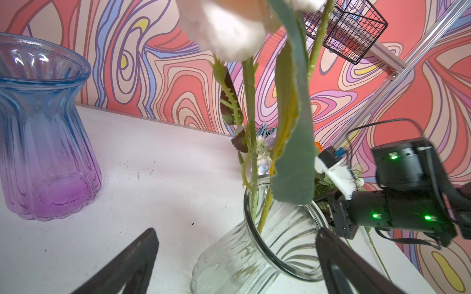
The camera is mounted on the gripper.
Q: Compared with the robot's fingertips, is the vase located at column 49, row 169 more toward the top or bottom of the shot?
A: top
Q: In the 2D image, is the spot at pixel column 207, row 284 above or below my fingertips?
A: below
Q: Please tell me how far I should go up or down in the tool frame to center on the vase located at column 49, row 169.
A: down: 3.3 cm
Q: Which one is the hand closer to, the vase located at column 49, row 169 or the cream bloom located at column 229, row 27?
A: cream bloom
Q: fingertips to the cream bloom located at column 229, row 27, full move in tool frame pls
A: left: 0.3 cm, then up: 9.7 cm, then forward: 1.2 cm
